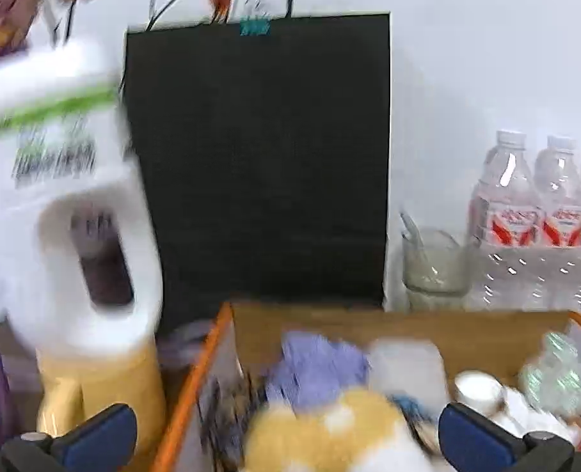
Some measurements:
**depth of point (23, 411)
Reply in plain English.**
Measured from the camera, point (23, 411) is 14.0 in away.

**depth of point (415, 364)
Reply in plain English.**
Measured from the camera, point (415, 364) is 14.5 in away.

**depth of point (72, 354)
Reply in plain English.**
Measured from the camera, point (72, 354) is 11.6 in away.

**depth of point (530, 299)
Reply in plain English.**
Measured from the camera, point (530, 299) is 19.5 in away.

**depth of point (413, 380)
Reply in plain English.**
Measured from the camera, point (413, 380) is 13.8 in away.

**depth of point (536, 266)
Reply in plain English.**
Measured from the camera, point (536, 266) is 18.9 in away.

